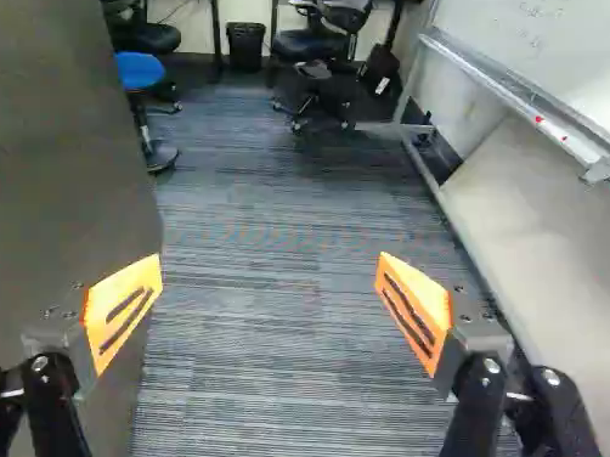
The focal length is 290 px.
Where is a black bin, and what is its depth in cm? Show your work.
Position in the image: (244, 37)
Endpoints: (229, 46), (261, 48)
Size in pixels = √((261 - 229)² + (48 - 46)²) = 32 px
Actual size ≈ 31.0 cm
Distance = focal length · actual size / size in pixels = 290 · 31.0 / 32 = 280.9 cm
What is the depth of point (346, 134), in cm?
206.1
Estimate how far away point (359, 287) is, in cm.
116.1
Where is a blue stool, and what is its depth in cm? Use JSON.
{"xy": [141, 73], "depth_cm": 132.2}
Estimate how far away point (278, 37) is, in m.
1.957
